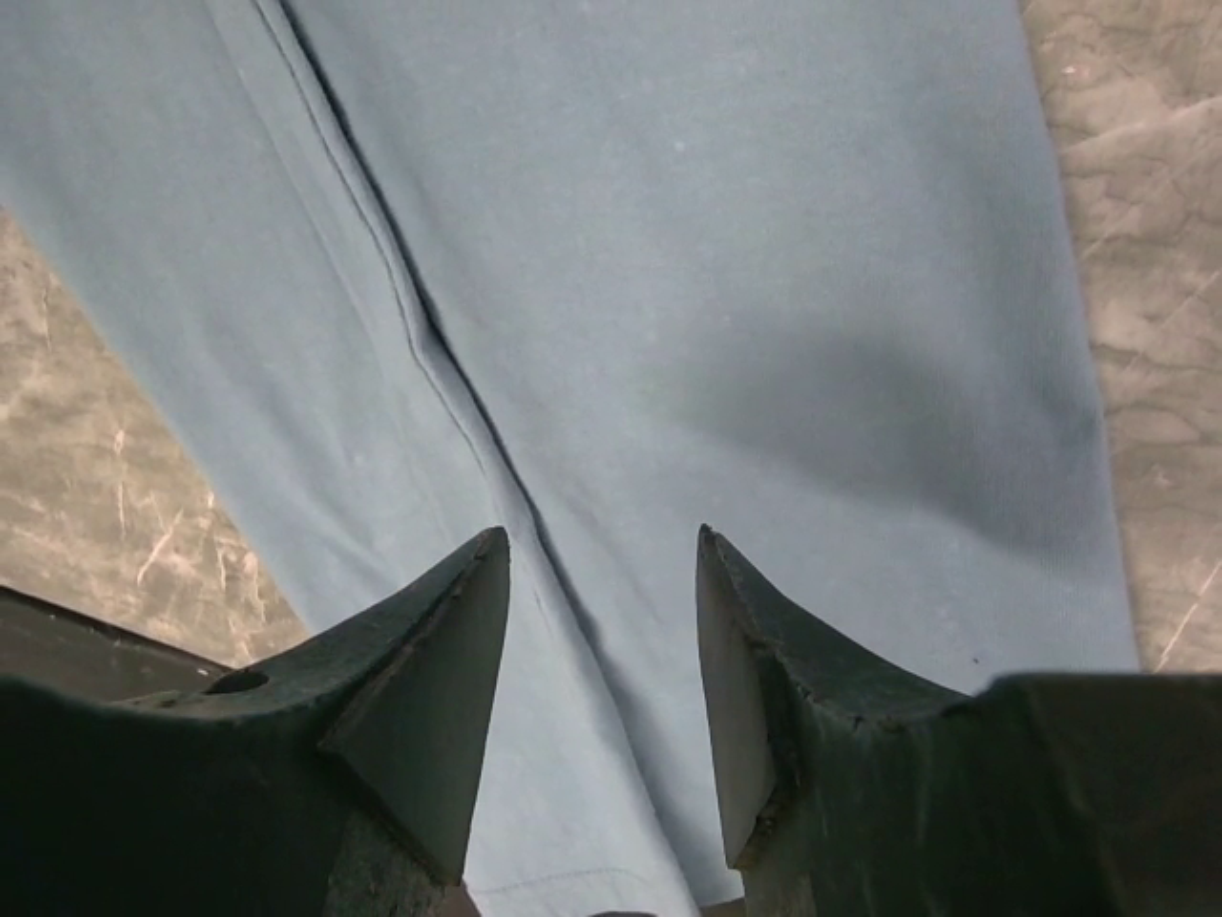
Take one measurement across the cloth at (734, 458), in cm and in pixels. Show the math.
True size ≈ 26.2 cm
Edge pixels: (193, 458), (1106, 458)
Size in the image = 1106 - 193 = 913 px
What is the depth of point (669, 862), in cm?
27.0
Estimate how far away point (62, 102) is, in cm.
19.6
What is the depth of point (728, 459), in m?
0.192
